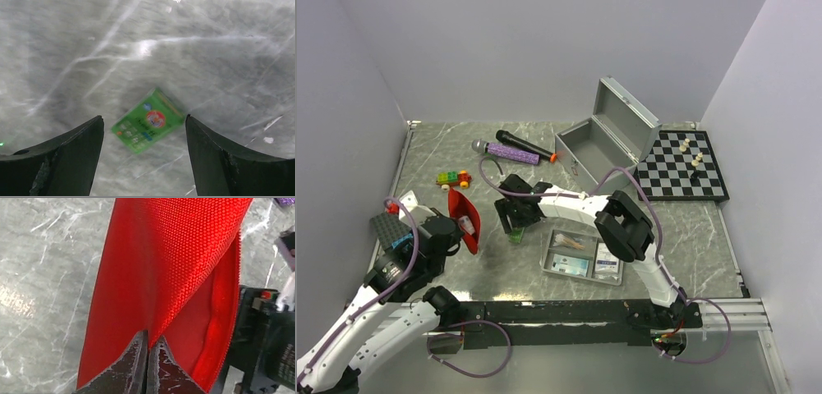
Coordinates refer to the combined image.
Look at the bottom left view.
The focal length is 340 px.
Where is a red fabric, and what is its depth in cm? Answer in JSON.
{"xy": [175, 239], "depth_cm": 13.2}
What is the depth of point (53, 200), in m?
0.350
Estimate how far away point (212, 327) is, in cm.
19.5
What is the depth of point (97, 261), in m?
0.362
